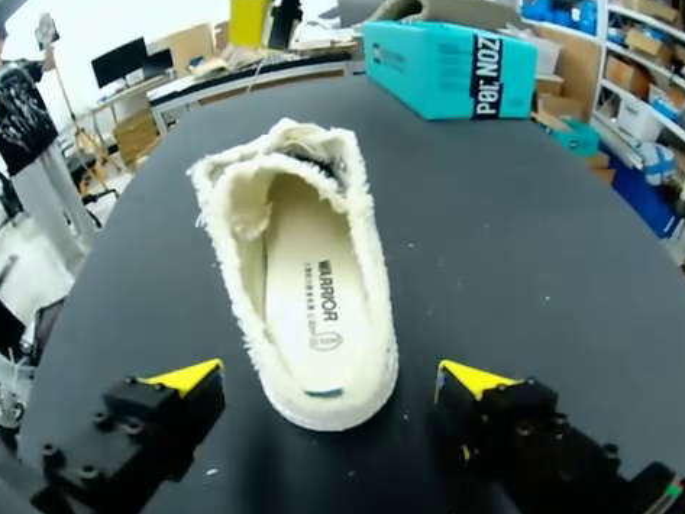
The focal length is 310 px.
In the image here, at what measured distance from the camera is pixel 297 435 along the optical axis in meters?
0.14

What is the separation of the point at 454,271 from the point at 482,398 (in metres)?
0.16

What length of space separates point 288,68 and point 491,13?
1397mm

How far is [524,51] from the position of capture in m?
0.34

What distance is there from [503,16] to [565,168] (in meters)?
1.91

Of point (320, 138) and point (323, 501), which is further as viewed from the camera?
point (320, 138)

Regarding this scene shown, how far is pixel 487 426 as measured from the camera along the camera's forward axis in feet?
0.21

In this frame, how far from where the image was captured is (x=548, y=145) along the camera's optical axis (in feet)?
1.22

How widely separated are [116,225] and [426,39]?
0.48m

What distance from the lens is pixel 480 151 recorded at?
35.1 cm

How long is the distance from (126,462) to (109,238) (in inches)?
13.88

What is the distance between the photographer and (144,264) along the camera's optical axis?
0.25m

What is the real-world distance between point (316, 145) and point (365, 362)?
12.4cm

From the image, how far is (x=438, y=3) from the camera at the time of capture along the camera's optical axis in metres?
1.27

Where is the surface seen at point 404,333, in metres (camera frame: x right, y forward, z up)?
(0.040, 0.185, -0.048)

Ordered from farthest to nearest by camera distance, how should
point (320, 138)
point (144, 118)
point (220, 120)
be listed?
point (144, 118), point (220, 120), point (320, 138)

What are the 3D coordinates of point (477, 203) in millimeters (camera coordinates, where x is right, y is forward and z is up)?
(132, 273, 51)

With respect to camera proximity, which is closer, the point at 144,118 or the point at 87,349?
the point at 87,349

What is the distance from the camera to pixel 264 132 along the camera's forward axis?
1.450 ft

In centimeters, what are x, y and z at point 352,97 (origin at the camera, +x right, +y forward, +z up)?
(2.3, 53.7, 31.1)

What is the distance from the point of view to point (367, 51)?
0.59m

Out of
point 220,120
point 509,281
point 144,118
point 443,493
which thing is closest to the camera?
point 443,493
